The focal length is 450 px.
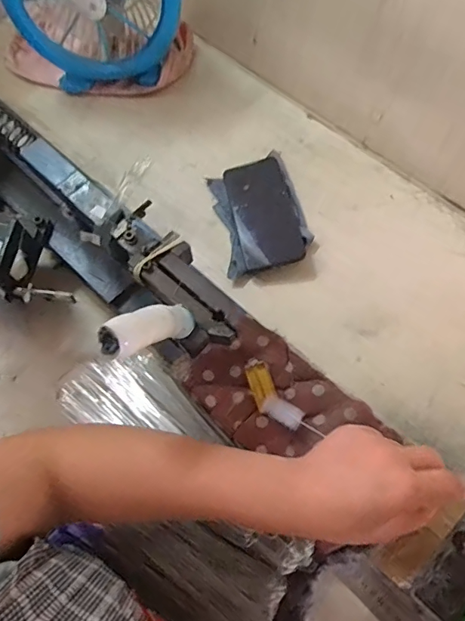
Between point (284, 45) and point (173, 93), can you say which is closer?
point (284, 45)

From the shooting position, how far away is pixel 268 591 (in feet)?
1.359

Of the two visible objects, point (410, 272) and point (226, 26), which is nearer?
point (410, 272)

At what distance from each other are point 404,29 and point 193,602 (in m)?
0.622

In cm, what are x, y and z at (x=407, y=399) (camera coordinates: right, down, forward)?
(20.0, 10.2, 52.0)

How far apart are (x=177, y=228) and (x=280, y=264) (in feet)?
0.468

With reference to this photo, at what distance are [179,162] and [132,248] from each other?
0.926 ft

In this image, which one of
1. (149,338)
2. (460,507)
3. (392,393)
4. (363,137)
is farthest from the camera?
(363,137)

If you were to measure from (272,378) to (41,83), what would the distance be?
0.643 meters

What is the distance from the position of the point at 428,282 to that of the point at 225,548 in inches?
15.28

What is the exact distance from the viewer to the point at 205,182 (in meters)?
0.635

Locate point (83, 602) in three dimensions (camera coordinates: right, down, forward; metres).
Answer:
(-0.092, 0.180, 0.280)

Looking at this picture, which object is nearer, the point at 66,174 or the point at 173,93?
the point at 66,174

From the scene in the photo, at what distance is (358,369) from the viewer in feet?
1.742

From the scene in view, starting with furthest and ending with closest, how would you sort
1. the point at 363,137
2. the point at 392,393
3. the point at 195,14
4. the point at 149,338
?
1. the point at 195,14
2. the point at 363,137
3. the point at 392,393
4. the point at 149,338

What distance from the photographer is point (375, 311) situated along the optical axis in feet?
1.836

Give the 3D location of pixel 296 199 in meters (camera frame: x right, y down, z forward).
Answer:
(0.085, -0.147, 0.604)

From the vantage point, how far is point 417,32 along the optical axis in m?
0.493

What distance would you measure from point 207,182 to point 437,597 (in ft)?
1.760

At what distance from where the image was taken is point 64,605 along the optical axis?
0.879ft

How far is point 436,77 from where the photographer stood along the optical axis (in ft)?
1.681

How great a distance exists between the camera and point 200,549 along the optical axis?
0.419 m

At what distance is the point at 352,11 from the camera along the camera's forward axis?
534 millimetres
